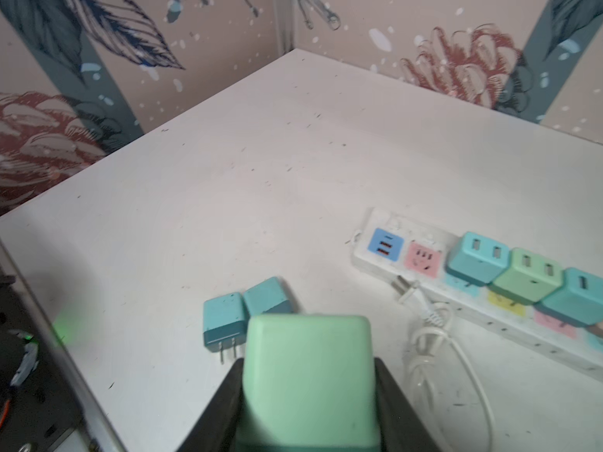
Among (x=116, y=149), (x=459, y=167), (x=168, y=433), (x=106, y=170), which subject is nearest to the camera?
(x=168, y=433)

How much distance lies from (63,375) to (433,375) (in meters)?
0.366

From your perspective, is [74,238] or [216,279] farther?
[74,238]

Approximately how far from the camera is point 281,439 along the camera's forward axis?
0.234 feet

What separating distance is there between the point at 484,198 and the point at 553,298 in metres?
0.179

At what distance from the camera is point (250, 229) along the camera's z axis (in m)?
0.362

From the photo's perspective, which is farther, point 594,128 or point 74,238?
point 594,128

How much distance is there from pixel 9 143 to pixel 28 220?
139 millimetres

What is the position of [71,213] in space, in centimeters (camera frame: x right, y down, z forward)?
(-34.0, -1.7, 39.5)

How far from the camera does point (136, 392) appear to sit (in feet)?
0.845

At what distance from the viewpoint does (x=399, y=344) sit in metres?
0.268

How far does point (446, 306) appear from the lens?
0.264m

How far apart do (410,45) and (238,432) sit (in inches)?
27.70

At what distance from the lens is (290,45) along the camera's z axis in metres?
0.747

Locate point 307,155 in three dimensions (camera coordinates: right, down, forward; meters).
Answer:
(0.012, -0.114, 0.446)

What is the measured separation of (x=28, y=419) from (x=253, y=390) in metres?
0.306

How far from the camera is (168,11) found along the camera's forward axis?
1.672 feet

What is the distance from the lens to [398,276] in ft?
0.913

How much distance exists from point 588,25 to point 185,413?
29.05 inches

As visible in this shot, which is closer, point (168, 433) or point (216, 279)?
point (168, 433)

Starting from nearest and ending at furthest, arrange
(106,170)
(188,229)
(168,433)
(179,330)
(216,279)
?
(168,433)
(179,330)
(216,279)
(188,229)
(106,170)

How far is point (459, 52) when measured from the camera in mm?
518

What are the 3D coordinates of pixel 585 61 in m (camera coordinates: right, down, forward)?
(0.473, -0.257, 0.416)
